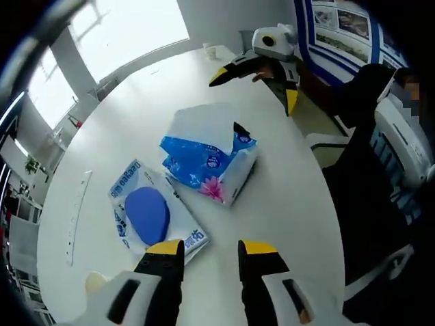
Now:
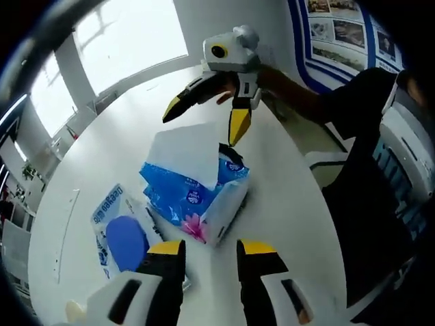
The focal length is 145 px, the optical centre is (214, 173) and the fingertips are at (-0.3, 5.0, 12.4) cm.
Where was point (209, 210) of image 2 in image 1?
[226, 172]
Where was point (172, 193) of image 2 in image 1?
[192, 160]
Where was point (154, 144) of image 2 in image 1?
[174, 121]
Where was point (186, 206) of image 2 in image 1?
[205, 170]
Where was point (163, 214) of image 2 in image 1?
[182, 181]
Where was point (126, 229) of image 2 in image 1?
[146, 199]
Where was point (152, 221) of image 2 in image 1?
[172, 188]
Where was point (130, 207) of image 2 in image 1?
[149, 178]
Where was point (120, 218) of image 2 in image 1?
[140, 189]
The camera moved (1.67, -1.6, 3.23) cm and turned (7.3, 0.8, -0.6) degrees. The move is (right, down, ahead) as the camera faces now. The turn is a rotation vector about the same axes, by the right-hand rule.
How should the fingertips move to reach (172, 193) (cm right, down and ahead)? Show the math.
Match in image 1: (192, 160)
Lens distortion: too large to triangulate
Depth: about 16.3 cm
Right of the camera: about -5.0 cm
Down from the camera: about 2.3 cm
Offset = (right, down, depth) - fingertips = (-5.0, 2.3, 16.3) - (-0.3, 5.0, 12.4) = (-4.7, -2.7, 3.9) cm
Between the fingers? no
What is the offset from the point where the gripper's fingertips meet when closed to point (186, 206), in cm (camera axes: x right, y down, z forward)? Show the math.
Match in image 1: (205, 170)
Lens distortion: small
Corrected for the turn = (205, 170) rotated by (-7.3, -0.8, 0.6) degrees = (203, 188)
Parallax in y = 188 - 206 = -18 px
Pixels from centre = 188 - 173 = 15 px
Depth = (focal length * move down - pixels from centre * move ahead) / parallax = (145 * (-1.6) - 15 * 3.23) / (-18) = (-232 - 48.45) / (-18) = -280.45 / (-18) = 15.6 cm
Right of the camera: about -3.2 cm
Down from the camera: about 3.6 cm
Offset = (right, down, depth) - fingertips = (-3.2, 3.6, 15.6) - (-0.3, 5.0, 12.4) = (-2.9, -1.4, 3.2) cm
Between the fingers? no
